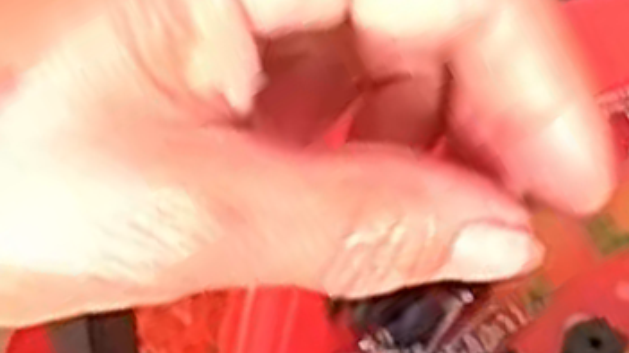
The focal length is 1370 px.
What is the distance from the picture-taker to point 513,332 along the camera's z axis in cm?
31.0

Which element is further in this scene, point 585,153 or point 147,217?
point 585,153

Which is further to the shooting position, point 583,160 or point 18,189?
point 583,160

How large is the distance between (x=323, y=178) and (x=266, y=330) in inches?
3.88

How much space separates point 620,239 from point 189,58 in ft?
0.606

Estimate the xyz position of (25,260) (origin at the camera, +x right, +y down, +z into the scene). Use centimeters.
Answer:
(-3.7, 1.1, 17.5)

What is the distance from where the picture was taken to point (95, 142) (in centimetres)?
17.3

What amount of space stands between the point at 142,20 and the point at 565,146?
6.4cm

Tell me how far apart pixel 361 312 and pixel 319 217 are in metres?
0.128

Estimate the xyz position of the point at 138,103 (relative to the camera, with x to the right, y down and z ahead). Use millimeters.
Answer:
(-22, -9, 172)

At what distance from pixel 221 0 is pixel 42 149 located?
2.9 cm

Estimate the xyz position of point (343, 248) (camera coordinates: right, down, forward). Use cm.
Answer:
(0.4, 1.0, 18.7)

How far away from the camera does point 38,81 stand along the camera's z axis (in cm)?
16.6

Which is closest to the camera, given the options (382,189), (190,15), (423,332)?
(190,15)

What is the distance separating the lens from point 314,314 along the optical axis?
30.5 centimetres

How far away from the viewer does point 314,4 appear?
17.2cm

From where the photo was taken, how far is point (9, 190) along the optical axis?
172 millimetres

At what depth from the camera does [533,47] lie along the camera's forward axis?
18.2 centimetres

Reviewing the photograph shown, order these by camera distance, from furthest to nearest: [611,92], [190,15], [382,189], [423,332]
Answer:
[611,92] > [423,332] > [382,189] > [190,15]

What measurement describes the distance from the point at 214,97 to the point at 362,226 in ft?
0.089

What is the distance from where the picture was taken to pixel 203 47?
171mm

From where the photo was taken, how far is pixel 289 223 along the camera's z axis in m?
0.183
